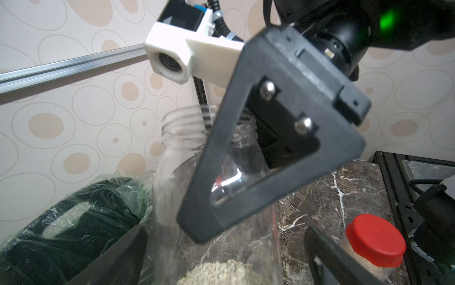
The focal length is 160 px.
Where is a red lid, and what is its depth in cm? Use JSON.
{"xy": [376, 240], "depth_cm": 25.0}
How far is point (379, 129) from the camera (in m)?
0.540
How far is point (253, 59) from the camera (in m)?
0.068
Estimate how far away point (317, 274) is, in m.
0.083
